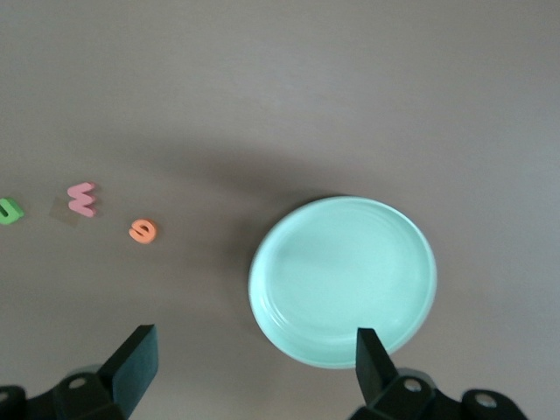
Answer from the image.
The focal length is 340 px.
Looking through the camera, point x=73, y=25 is about 12 inches away.
Looking through the camera, point x=318, y=346 is about 15 inches away.
The depth of point x=336, y=22 is 13 inches.
Point x=385, y=275 has a depth from the camera of 15 inches.
Taking depth into account, point x=318, y=346 and point x=157, y=227 are 9 inches apart.
The distance separating point x=398, y=193 and point x=73, y=25 is roughly 14 inches.
The photo places point x=226, y=120 at a depth of 13 inches.
